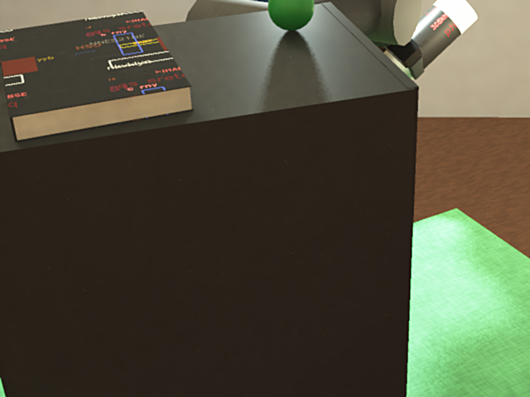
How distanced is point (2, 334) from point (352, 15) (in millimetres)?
718

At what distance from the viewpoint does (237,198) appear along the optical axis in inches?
33.52

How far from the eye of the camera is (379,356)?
99.9 cm

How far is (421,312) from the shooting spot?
4.716 feet

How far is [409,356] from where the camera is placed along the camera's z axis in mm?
1344

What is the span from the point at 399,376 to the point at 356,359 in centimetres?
6.6

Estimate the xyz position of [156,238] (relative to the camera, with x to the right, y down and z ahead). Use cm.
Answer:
(-10.5, 3.9, 85.1)

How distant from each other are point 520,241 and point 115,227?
103.95 inches

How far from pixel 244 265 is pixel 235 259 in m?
0.01

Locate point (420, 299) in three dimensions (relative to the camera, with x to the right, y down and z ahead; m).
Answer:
(0.259, 0.169, 1.466)

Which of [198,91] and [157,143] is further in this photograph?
[198,91]

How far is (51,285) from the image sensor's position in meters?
0.85

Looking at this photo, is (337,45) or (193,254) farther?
(337,45)

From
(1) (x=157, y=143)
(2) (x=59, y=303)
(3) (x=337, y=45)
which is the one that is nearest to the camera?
(1) (x=157, y=143)

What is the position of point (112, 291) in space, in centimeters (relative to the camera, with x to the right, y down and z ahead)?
(-15.1, 9.2, 86.8)

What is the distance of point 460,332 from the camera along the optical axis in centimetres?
138.9

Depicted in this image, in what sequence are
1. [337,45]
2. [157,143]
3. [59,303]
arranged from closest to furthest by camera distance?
1. [157,143]
2. [59,303]
3. [337,45]

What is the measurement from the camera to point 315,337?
0.96m

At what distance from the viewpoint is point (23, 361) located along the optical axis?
0.88m

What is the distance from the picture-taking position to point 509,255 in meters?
1.56

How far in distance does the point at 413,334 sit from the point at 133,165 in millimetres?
726

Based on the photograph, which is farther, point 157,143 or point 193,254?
point 193,254

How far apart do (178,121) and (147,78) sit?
6.0 cm
